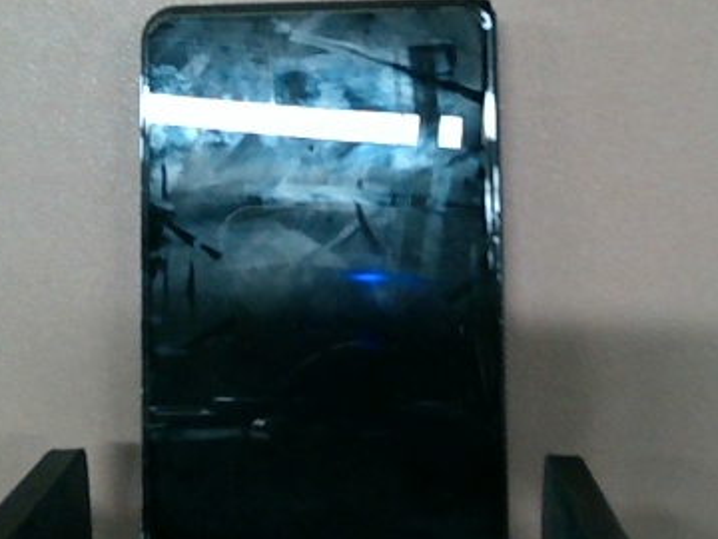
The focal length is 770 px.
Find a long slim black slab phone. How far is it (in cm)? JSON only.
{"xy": [322, 350], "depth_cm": 15.1}
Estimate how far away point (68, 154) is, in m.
0.165
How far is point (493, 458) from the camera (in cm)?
15.0
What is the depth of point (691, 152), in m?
0.164
